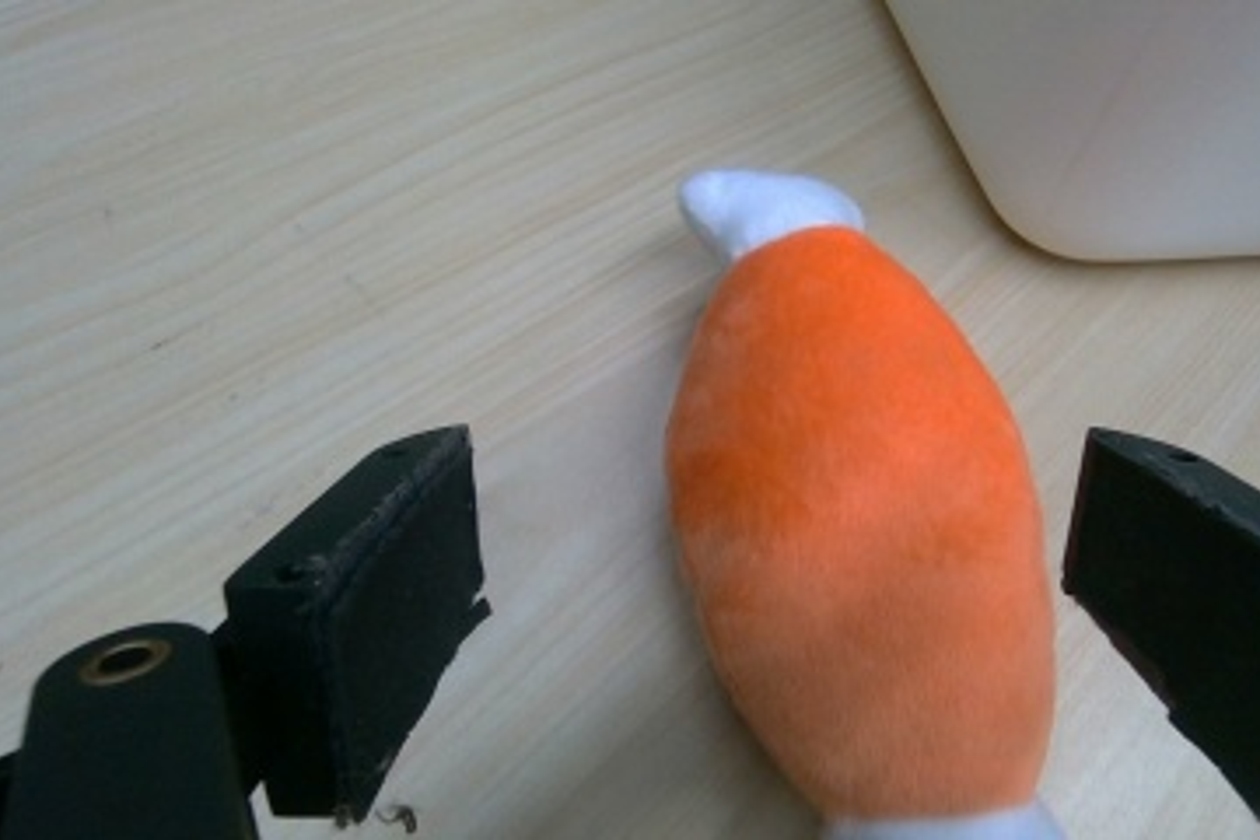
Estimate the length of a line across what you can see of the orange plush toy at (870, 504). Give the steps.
True size ≈ 6.8 cm
Edges: (678, 526), (1029, 487)
Size in pixels = √((1029 - 678)² + (526 - 487)²) = 353 px
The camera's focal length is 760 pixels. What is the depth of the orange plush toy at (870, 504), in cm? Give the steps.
Distance from the camera = focal length · true size / size in pixels = 760 · 6.8 / 353 = 14.6 cm
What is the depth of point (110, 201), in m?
0.216
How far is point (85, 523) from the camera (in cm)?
16.8
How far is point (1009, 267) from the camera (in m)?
0.239
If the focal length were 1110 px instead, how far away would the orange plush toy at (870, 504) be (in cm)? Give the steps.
Distance from the camera = focal length · true size / size in pixels = 1110 · 6.8 / 353 = 21.4 cm
